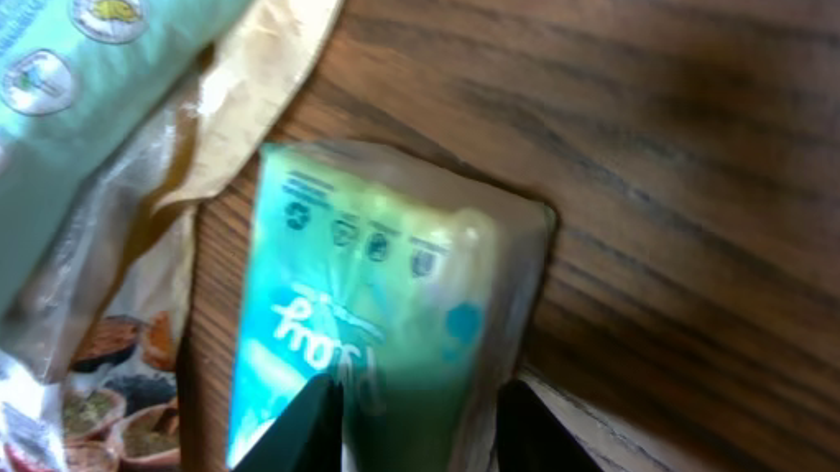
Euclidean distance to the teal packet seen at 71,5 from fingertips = 0.100 m
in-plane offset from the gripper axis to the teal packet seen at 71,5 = left: 0.068 m, up: 0.065 m
